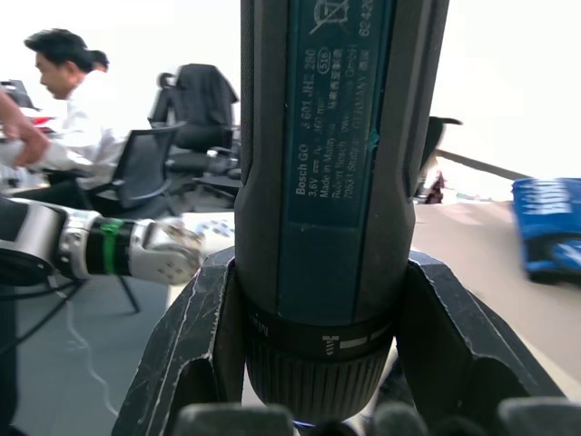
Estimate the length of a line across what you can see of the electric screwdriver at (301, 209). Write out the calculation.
Real span ≈ 3.4 cm
Edge pixels: (235, 207), (413, 213)
Span in the image = √((413 - 235)² + (213 - 207)²) = 178 px
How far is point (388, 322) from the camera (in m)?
0.076
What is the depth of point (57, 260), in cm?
28.6
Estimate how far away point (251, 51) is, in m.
0.060
